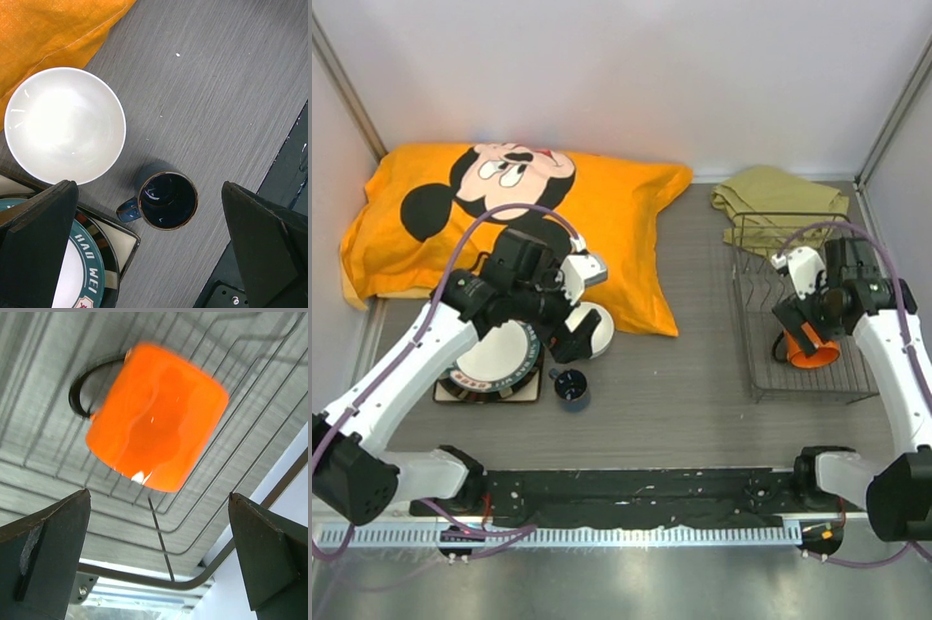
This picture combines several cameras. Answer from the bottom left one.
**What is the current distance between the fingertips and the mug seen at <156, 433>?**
48 mm

